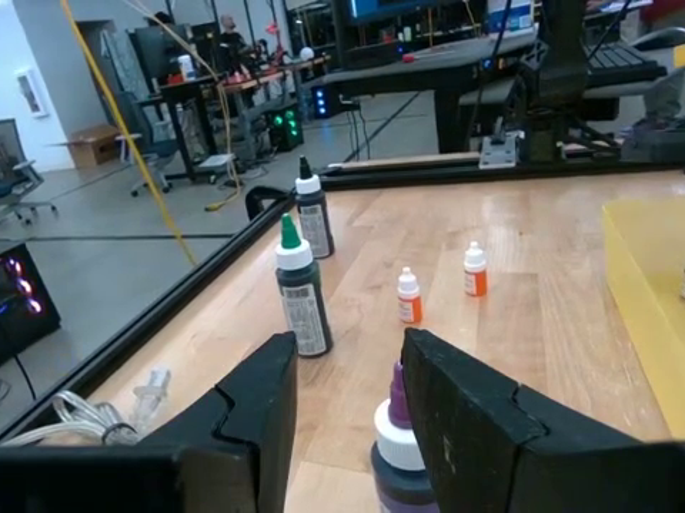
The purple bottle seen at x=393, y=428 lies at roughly 21.6 cm from the camera.
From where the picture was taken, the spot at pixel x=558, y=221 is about 55.2 cm away.
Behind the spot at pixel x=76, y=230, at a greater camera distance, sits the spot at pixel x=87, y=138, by 135.8 cm.
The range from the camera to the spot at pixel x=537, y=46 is 61.8 cm.
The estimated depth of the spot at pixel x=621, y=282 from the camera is 37.1 cm.
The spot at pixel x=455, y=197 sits 67.2 cm from the camera.
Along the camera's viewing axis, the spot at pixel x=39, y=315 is 214.5 cm out.
